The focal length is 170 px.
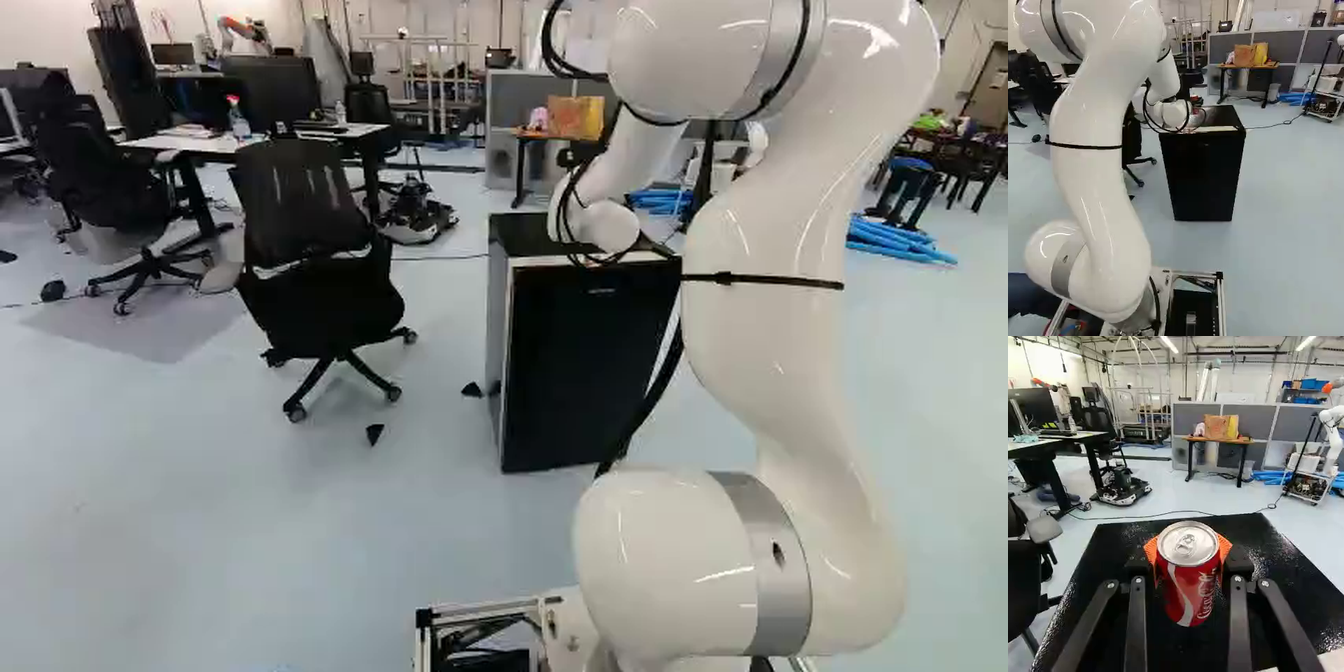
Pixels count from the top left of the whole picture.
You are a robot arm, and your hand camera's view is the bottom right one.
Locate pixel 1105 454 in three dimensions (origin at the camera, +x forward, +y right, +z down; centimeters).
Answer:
(284.9, -113.6, -79.6)

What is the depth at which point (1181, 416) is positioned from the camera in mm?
2813

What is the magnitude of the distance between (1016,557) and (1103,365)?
8174 mm

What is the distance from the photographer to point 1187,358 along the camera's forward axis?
5991 millimetres

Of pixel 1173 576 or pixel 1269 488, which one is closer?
pixel 1173 576

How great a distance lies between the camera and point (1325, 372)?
5.993 meters

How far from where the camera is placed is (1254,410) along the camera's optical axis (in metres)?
2.586

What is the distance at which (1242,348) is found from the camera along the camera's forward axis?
5753 millimetres

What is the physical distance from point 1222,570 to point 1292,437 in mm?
3357

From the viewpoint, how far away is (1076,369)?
681.2cm

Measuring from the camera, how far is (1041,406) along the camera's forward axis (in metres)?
1.772

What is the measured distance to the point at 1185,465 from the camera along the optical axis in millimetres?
3384

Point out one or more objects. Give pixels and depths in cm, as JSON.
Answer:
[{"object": "box", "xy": [1216, 425], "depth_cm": 213.1}, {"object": "red drink can", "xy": [1187, 574], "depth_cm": 12.2}]

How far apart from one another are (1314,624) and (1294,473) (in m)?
2.580

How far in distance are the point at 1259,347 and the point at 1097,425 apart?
673.6 centimetres

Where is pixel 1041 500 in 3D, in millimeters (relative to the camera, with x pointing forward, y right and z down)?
(2298, -1741, -45)

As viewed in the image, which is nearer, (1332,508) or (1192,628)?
(1192,628)

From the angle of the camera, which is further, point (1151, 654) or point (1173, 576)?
point (1151, 654)
